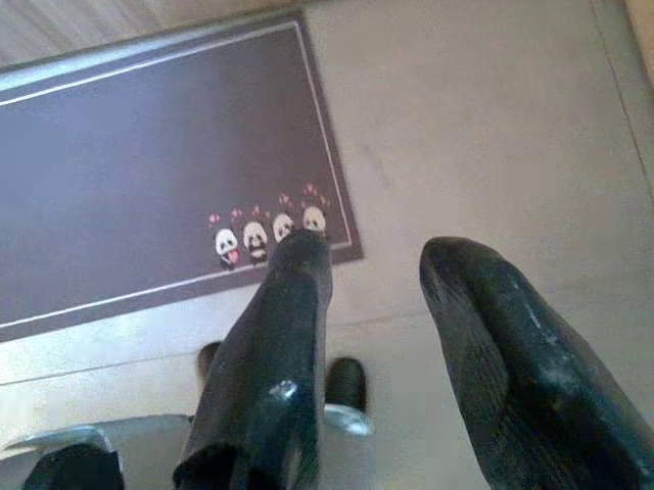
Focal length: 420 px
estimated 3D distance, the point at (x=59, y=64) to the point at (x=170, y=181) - 31.2 cm
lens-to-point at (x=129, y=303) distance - 66.9 cm
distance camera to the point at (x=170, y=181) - 68.8 cm
